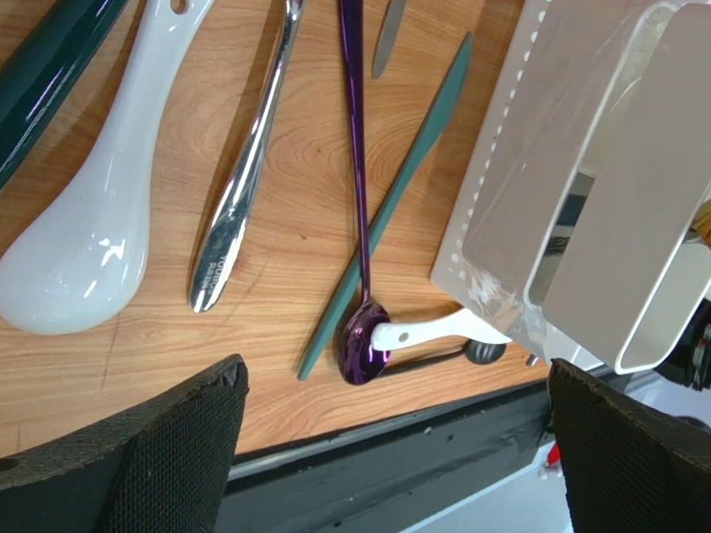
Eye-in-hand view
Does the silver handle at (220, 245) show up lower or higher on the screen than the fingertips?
Higher.
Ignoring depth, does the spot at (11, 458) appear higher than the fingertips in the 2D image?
Nope.
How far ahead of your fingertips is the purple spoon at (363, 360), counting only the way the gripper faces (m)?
0.087 metres.
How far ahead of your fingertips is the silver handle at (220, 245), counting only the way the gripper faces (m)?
0.073 metres.
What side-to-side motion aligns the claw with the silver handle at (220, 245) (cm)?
Left 7.1 centimetres.
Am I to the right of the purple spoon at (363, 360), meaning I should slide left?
Yep.
